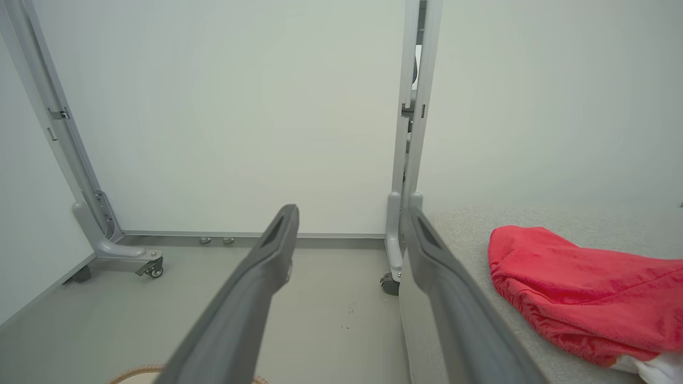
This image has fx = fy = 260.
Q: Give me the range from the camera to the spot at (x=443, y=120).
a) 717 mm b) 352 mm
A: a) 717 mm
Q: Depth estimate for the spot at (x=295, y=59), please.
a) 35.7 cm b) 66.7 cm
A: b) 66.7 cm
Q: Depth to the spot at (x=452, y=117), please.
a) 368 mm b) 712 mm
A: b) 712 mm
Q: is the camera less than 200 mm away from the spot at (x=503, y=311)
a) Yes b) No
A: b) No
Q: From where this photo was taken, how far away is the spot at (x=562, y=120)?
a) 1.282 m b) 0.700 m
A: b) 0.700 m
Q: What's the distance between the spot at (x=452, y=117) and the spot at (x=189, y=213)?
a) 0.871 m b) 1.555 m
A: a) 0.871 m
